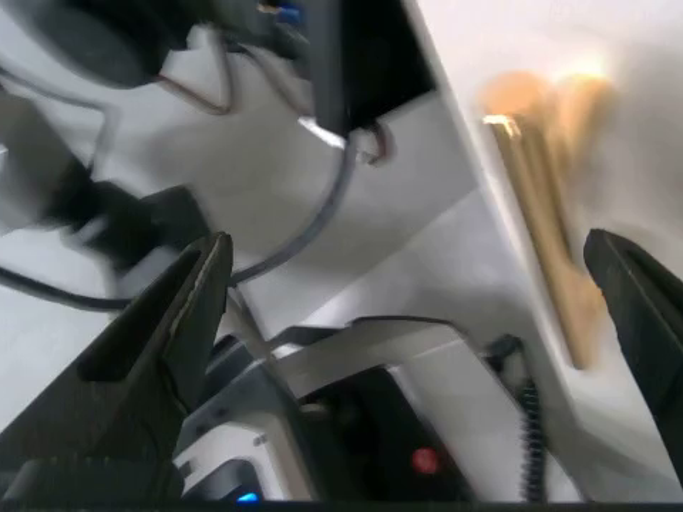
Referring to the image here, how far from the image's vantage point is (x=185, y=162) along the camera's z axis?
0.697 metres

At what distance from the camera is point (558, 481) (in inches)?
19.98

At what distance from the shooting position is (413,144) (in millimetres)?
781

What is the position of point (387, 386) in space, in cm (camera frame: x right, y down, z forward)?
(6.4, 18.0, 63.6)

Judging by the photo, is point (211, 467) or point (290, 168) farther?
point (290, 168)

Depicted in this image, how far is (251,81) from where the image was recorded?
63.0 cm

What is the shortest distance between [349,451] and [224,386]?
23.9cm

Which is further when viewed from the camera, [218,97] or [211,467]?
[218,97]

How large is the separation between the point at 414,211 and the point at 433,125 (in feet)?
0.592

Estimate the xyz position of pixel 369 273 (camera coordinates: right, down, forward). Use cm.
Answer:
(6.1, 3.9, 99.5)

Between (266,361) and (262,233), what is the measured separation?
39.7 cm

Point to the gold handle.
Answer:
(557, 256)

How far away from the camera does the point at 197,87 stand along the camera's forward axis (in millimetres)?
624

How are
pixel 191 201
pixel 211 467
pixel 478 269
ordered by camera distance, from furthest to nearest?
1. pixel 478 269
2. pixel 191 201
3. pixel 211 467

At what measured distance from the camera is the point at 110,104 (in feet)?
2.013

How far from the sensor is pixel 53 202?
494 mm

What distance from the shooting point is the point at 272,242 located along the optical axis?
0.862m

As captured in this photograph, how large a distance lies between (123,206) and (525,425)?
541 millimetres
